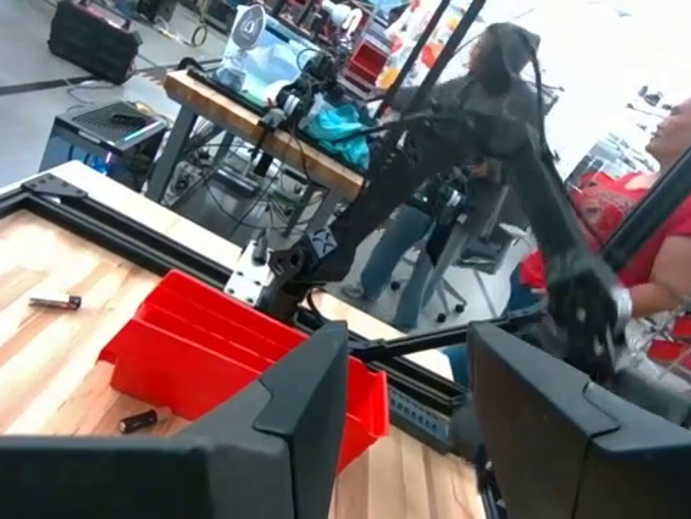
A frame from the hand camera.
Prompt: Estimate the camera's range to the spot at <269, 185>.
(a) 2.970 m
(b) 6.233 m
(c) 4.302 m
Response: (a) 2.970 m

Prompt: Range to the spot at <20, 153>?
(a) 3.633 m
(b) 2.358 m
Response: (b) 2.358 m

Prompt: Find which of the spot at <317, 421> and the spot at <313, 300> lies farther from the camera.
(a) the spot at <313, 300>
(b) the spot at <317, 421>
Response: (a) the spot at <313, 300>

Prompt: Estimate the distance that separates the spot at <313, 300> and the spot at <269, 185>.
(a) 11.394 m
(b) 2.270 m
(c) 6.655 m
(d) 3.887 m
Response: (b) 2.270 m

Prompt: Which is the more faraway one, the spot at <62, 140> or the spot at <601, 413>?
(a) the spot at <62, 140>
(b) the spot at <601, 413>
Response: (a) the spot at <62, 140>

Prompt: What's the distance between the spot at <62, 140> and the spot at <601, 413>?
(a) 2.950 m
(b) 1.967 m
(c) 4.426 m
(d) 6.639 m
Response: (b) 1.967 m

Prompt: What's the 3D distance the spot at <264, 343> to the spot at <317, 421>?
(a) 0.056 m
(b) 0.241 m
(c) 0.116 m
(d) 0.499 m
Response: (d) 0.499 m

